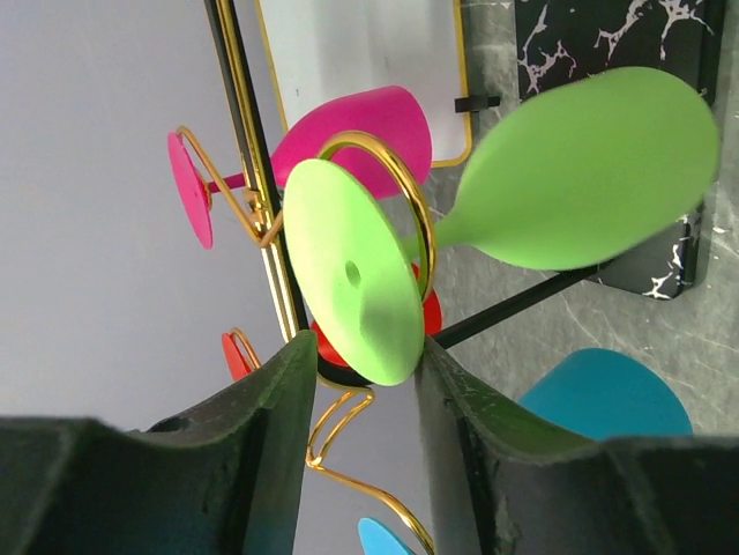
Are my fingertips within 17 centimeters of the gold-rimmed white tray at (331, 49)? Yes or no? no
